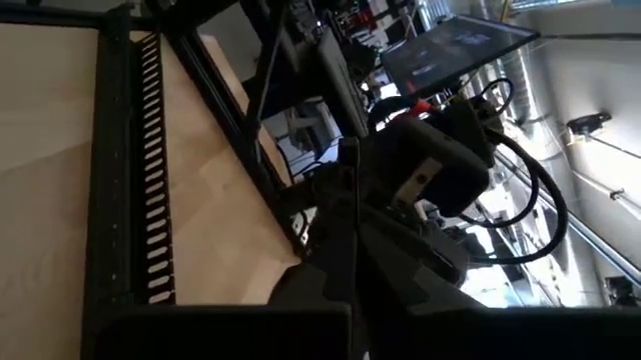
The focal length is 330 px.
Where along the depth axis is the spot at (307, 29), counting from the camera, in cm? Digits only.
105.2
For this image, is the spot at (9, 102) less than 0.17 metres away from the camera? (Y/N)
N
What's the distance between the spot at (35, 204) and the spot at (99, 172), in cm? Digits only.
6.0
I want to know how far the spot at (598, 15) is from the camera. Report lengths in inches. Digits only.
131.2
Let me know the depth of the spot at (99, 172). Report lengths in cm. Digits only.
30.5
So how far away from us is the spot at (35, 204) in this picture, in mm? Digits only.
254
